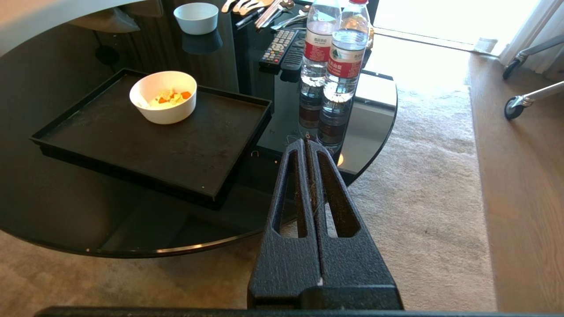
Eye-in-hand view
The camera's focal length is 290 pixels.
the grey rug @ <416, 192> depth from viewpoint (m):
0.995
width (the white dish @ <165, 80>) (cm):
11.9
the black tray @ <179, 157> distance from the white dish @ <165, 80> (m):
0.189
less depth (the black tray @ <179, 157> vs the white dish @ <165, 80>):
black tray
